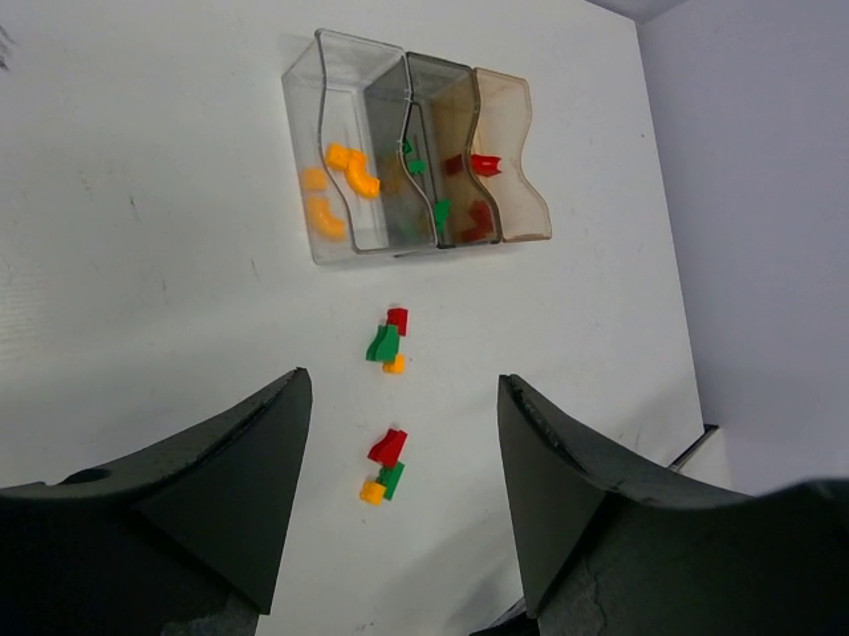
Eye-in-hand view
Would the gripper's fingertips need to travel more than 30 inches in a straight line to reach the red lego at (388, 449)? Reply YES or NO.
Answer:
NO.
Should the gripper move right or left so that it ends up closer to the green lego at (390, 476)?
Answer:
left
